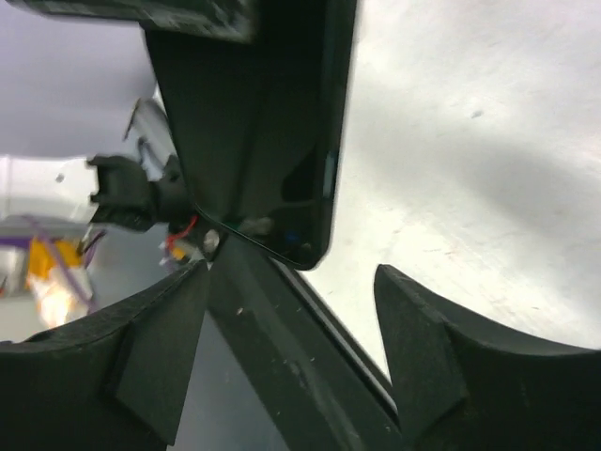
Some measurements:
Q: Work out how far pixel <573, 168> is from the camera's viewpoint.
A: ~0.241 m
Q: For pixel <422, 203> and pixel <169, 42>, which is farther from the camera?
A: pixel <422, 203>
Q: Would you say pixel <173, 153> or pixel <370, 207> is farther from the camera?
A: pixel <173, 153>
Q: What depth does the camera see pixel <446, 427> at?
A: ~0.081 m
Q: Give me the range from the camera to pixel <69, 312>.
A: ~0.802 m
